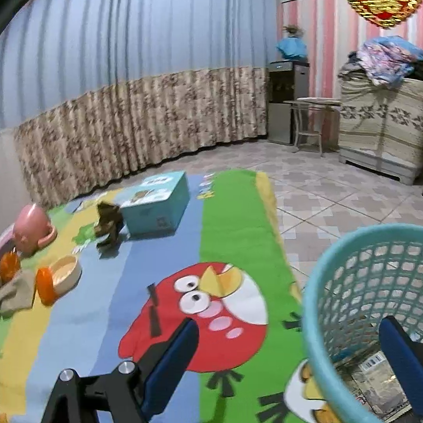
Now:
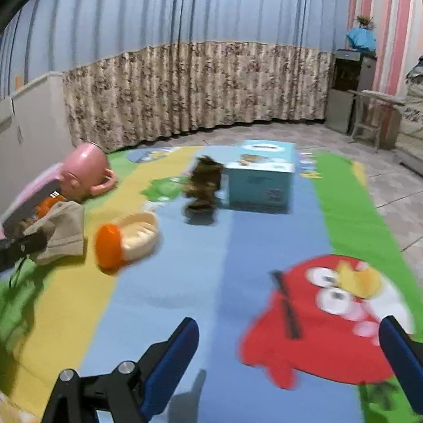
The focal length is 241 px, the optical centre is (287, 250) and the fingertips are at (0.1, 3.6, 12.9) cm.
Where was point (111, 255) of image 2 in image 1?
[46, 292]
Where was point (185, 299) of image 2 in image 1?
[92, 315]
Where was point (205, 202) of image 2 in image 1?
[108, 238]
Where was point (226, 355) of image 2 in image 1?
[110, 353]
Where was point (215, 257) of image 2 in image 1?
[113, 281]
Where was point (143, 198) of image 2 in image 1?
[74, 243]
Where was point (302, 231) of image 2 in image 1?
[179, 248]
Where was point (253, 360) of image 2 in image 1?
[125, 356]
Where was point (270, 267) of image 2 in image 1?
[149, 282]
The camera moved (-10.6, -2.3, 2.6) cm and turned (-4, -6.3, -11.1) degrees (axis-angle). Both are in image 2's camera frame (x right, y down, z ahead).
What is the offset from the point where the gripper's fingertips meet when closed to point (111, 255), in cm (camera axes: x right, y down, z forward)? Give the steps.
In image 1: (46, 292)
Lens distortion: too large to triangulate
Depth ≈ 17.5 cm
Right of the camera ≈ -16.0 cm
Down from the camera ≈ 0.5 cm
From the fingertips = (right, down, depth) − fingertips = (-16.0, 0.5, 17.5) − (0.1, 3.6, 12.9) = (-16.1, -3.1, 4.6) cm
Between the fingers? no
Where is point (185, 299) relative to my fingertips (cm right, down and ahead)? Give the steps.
In image 1: (92, 315)
Lens distortion: too large to triangulate
Depth ≈ 17.5 cm
Right of the camera ≈ -8.0 cm
Down from the camera ≈ 3.8 cm
From the fingertips = (right, down, depth) − fingertips = (-8.0, 3.8, 17.5) − (0.1, 3.6, 12.9) = (-8.1, 0.2, 4.6) cm
Between the fingers? no
